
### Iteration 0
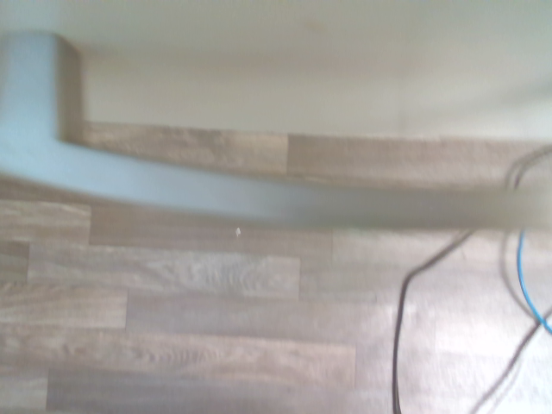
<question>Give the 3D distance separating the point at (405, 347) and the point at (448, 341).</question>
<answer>6.7 cm</answer>

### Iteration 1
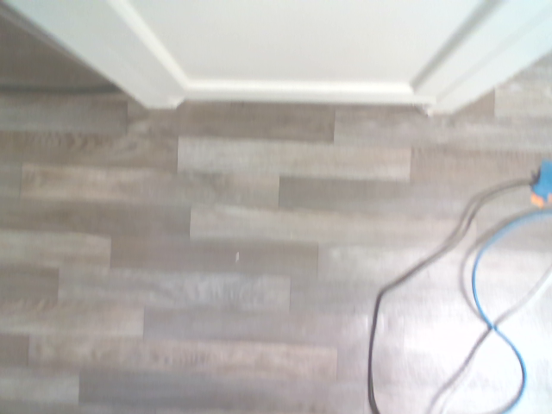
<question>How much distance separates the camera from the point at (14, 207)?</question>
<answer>101.2 cm</answer>
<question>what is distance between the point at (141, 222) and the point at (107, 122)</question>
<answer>20.2 cm</answer>
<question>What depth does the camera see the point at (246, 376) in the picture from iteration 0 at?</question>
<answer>84.2 cm</answer>
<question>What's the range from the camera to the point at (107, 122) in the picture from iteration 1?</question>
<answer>100.5 cm</answer>
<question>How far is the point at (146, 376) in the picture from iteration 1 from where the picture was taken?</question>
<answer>101.0 cm</answer>
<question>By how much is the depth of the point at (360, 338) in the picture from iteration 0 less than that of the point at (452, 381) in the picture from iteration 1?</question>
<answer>15.9 cm</answer>
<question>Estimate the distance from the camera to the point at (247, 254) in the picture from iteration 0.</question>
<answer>85.4 cm</answer>
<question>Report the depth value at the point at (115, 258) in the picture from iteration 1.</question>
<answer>100.9 cm</answer>
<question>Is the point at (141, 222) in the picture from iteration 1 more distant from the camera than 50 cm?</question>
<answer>yes</answer>
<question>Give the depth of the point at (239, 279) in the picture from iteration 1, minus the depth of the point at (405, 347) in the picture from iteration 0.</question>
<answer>16.8 cm</answer>
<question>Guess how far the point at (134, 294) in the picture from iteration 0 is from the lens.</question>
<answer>85.5 cm</answer>
